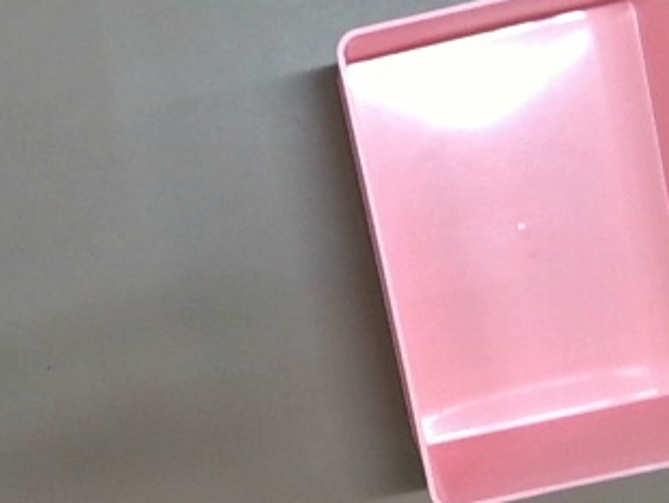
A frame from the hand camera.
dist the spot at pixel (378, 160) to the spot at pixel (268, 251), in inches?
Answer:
It comes to 4.2 in.
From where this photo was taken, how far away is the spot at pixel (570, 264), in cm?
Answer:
Roughly 66.0 cm.
